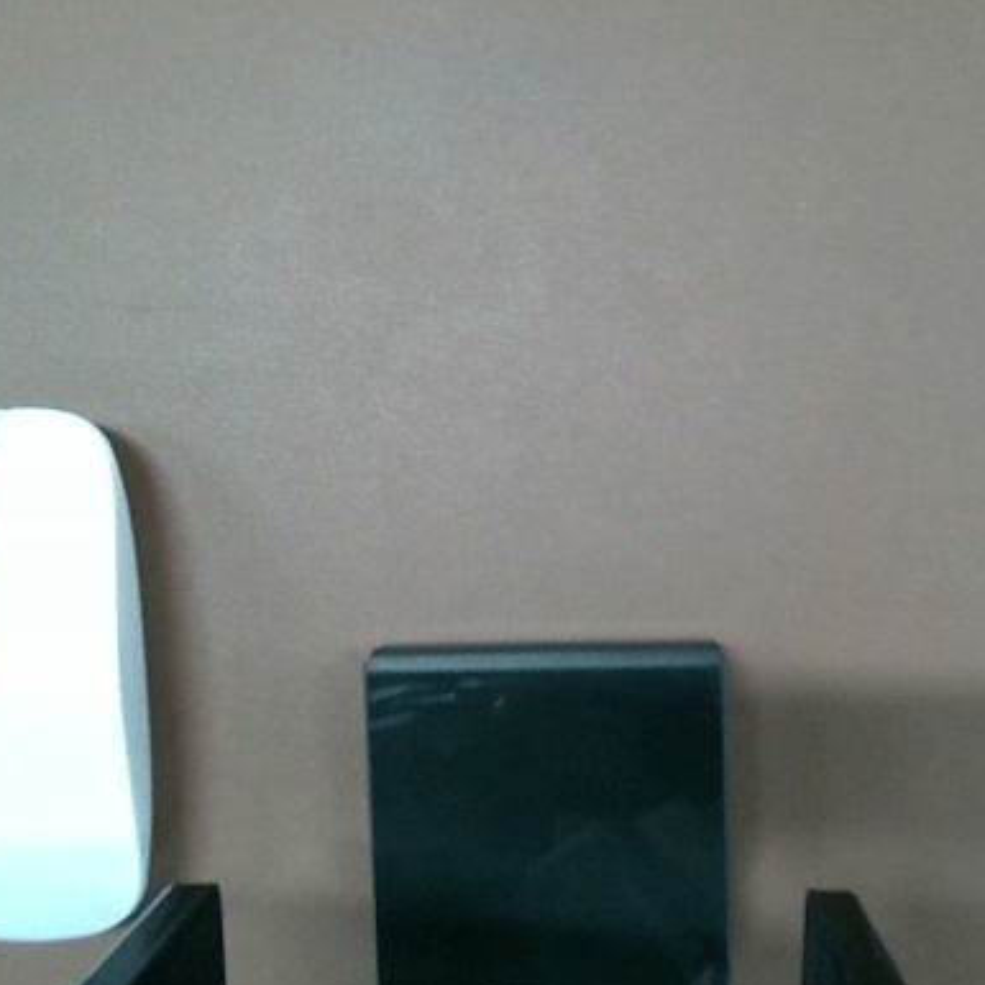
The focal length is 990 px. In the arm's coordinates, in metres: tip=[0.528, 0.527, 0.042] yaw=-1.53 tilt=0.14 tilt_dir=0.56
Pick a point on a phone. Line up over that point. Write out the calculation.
Phone: pixel (551, 848)
Spot straight below the gripper: (542, 856)
Gap right in the image: about 0.002 m
Gap up in the image: about 0.001 m
Image right, in the arm's axes = (cos(yaw), sin(yaw)) = (cos(-1.53), sin(-1.53)) = (0.041, -0.999)
Image up, in the arm's axes = (-sin(yaw), cos(yaw)) = (0.999, 0.041)
Move = gap right * image right + gap up * image up = 0.002 * (0.041, -0.999) + 0.001 * (0.999, 0.041) = (0.001, -0.002) m
Goal = tip + move = (0.528, 0.527) + (0.001, -0.002) = (0.529, 0.525) m
Length of the move = sqrt(0.001^2 + (-0.002)^2) = 0.002 m
Lined up to begin with (within 0.02 m)? 0.002 < 0.02, so yes
